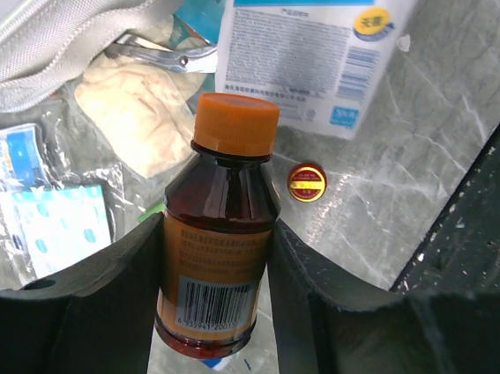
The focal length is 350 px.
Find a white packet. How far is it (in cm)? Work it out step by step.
Position in the image: (308, 37)
Edges: (222, 23), (391, 53)
Apparent span = √((391 - 222)² + (53 - 23)²) = 172 px
Physical span ≈ 9.3 cm
Distance = focal length · physical span / apparent span = 350 · 9.3 / 172 = 18.9 cm
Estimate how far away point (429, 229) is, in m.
0.228
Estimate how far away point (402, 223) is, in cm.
23.0
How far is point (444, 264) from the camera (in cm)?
23.0
